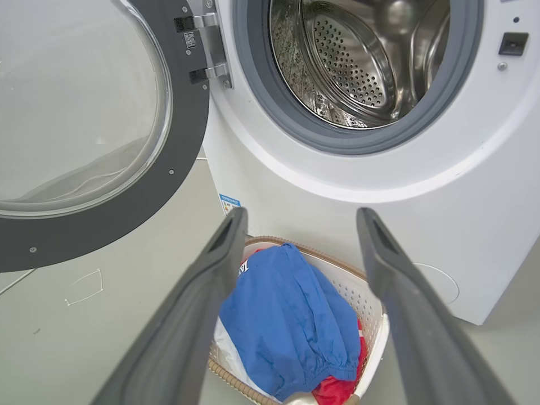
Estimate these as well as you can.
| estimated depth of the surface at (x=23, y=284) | 76.6cm |
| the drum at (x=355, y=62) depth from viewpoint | 70.4cm |
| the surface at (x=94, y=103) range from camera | 40.1cm |
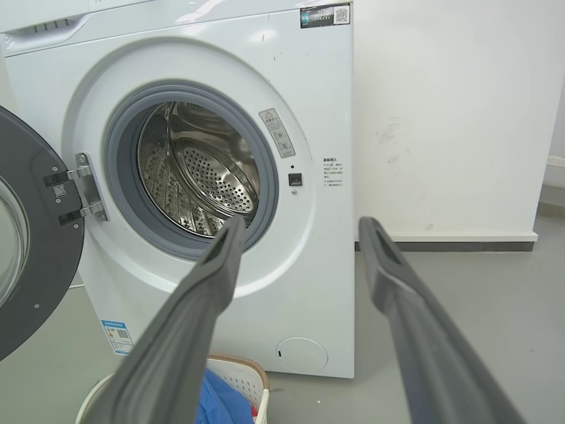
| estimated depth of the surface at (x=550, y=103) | 82.0cm |
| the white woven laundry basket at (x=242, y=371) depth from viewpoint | 56.7cm |
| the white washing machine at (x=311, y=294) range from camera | 55.4cm |
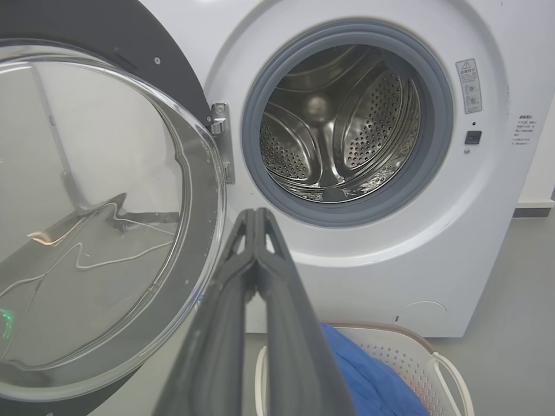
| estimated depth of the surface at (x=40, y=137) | 22.7cm |
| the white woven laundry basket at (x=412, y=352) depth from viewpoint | 52.7cm |
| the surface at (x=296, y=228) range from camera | 55.4cm |
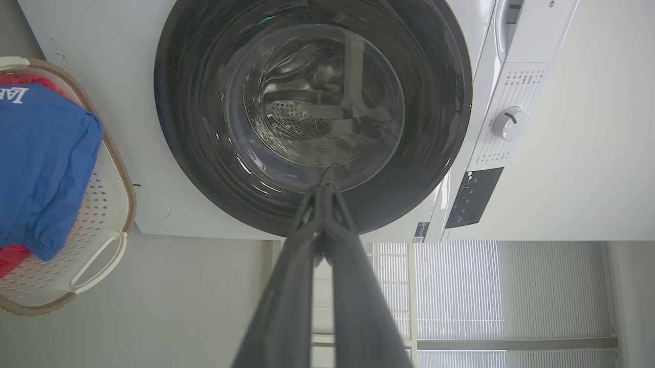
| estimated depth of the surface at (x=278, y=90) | 45.0cm |
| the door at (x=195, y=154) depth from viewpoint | 43.3cm |
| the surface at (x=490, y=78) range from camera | 39.0cm |
